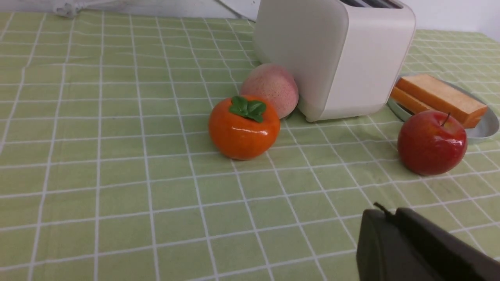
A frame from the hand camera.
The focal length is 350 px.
**If the robot picked up the orange persimmon, which horizontal direction would it need to carry it to reach the bread slice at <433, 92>?**
right

**Is the orange persimmon less broad than 3 centimeters?**
no

**Getting the orange persimmon to the plate at <485, 130> means moving it which way on screen, right or left?**
right

**Using the plate at <485, 130> as the baseline, is the orange persimmon closer to the camera or farther from it?**
closer

